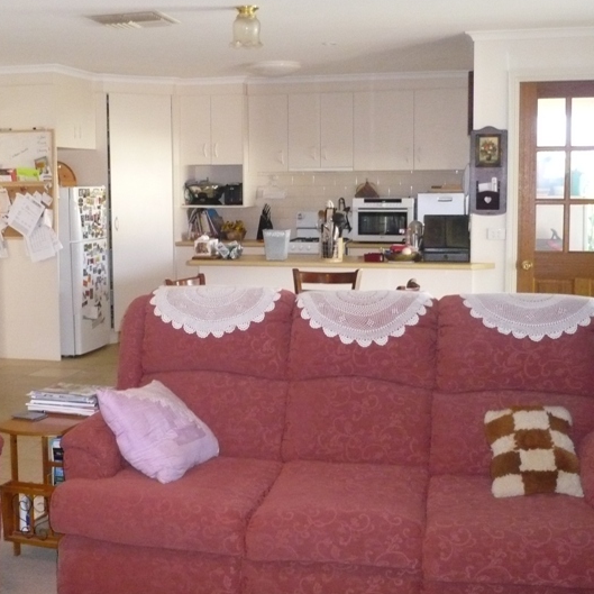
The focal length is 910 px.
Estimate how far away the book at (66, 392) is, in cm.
381.3
